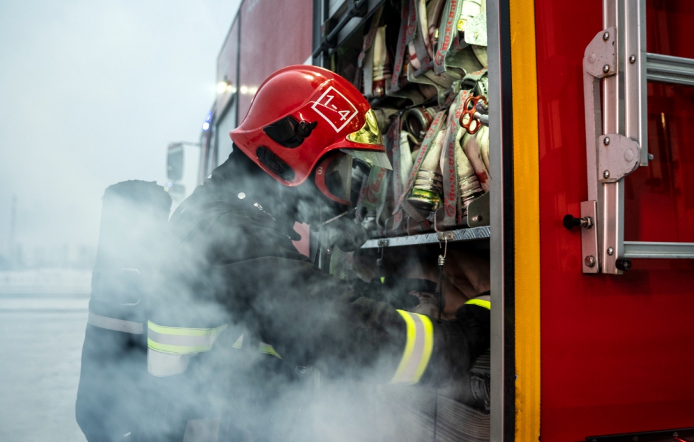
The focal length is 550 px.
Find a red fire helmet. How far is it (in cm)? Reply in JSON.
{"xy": [308, 126], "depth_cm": 116.5}
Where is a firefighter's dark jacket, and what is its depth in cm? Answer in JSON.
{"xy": [285, 286], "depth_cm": 87.0}
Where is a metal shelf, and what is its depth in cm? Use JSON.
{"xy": [431, 238], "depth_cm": 120.6}
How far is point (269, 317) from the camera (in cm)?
88.6
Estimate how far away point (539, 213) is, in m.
0.767
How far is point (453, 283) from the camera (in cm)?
126.0
